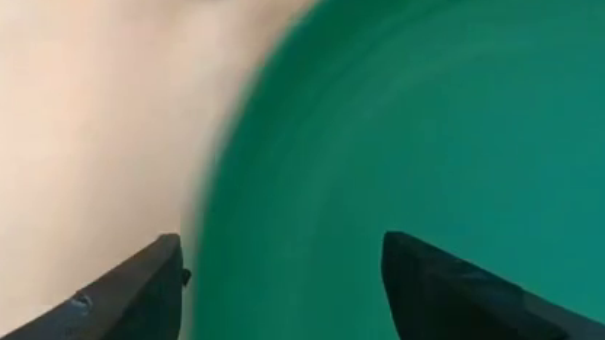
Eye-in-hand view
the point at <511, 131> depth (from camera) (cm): 18.0
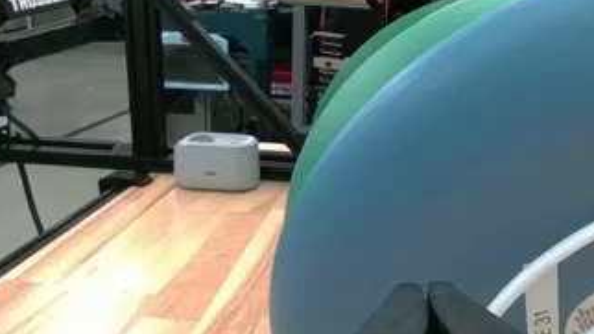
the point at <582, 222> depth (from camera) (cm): 16.4
